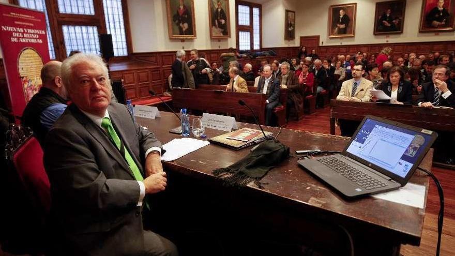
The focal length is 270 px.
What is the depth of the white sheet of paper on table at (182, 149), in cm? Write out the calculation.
Edge pixels: (163, 161), (207, 140)
True size ~ 30.7 cm
Apparent size = sqrt((207 - 163)**2 + (161 - 140)**2) = 49 px
Distance = focal length * true size / apparent size = 270 * 30.7 / 49 = 169.2 cm
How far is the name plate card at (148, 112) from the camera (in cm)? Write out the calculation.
Edge pixels: (133, 110), (159, 113)
True size ~ 25.5 cm
Apparent size = sqrt((159 - 133)**2 + (113 - 110)**2) = 26 px
Distance = focal length * true size / apparent size = 270 * 25.5 / 26 = 264.8 cm
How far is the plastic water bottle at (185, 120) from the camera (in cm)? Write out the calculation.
Edge pixels: (183, 108), (186, 136)
True size ~ 21.1 cm
Apparent size = sqrt((186 - 183)**2 + (136 - 108)**2) = 28 px
Distance = focal length * true size / apparent size = 270 * 21.1 / 28 = 203.5 cm
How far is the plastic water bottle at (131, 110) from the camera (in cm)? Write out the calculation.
Edge pixels: (126, 100), (135, 119)
True size ~ 19.9 cm
Apparent size = sqrt((135 - 126)**2 + (119 - 100)**2) = 21 px
Distance = focal length * true size / apparent size = 270 * 19.9 / 21 = 255.9 cm
